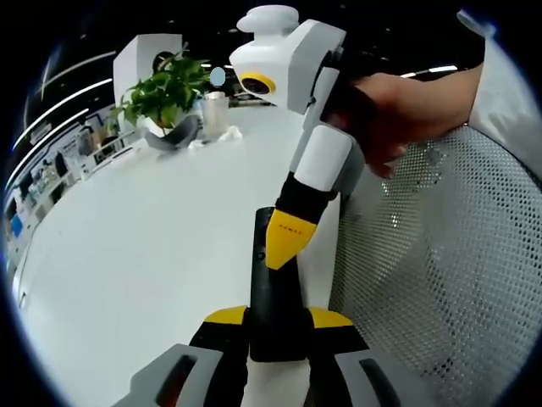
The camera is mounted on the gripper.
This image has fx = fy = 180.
Comparing the white table at 144,229 and the small pale jar at 215,112, the more distant object is the small pale jar.
In the comparison between the potted plant at 165,97 and the black remote control at 273,292, the closer to the camera is the black remote control.
Between point 308,288 and point 262,173, the greater distance from the camera belongs to point 262,173.
From the viewpoint of this photo, point 207,215 is 21.0 cm away.
Comparing point 328,84 with point 300,241, the object at greater depth is point 300,241.
Out of point 225,348 and point 165,270, the one further from the camera is point 165,270.
The distance from the potted plant at 165,97 to the white table at 144,229 is 42.7 cm.
